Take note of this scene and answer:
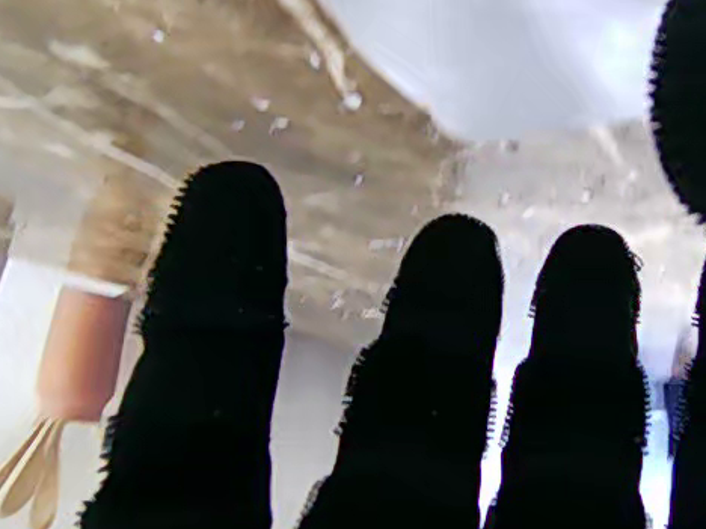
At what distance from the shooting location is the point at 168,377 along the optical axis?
0.10 metres

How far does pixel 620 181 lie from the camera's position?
23.0 cm

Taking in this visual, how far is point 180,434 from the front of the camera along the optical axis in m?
0.10

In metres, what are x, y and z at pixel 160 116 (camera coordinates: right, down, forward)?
(-0.052, -0.042, 0.246)

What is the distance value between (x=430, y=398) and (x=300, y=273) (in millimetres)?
367

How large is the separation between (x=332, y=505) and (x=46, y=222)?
37.1 cm

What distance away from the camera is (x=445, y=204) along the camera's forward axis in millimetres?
280

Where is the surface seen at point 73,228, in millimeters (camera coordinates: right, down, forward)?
(-130, -20, 441)

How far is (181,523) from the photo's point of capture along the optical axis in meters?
0.10

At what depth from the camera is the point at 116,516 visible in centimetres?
9.8

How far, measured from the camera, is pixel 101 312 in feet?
2.42

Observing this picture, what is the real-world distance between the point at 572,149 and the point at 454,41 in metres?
0.06

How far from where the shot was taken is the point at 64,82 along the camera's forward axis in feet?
0.77

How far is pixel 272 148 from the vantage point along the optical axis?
0.26 metres

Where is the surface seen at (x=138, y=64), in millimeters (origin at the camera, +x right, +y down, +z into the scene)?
(-50, -49, 211)
